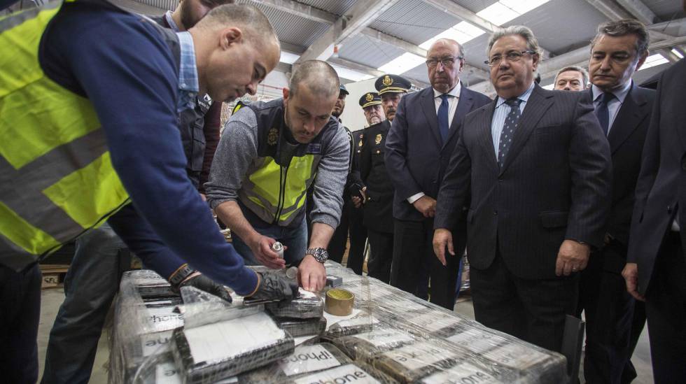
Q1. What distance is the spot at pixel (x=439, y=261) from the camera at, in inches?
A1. 68.0 inches

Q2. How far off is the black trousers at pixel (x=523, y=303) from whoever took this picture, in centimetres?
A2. 137.7 centimetres

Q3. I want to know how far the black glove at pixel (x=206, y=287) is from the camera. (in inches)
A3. 38.7 inches

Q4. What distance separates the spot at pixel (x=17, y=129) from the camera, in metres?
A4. 0.689 metres

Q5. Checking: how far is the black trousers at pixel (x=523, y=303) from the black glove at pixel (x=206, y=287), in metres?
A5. 1.017 metres

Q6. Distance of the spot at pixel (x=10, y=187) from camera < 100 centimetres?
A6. Yes

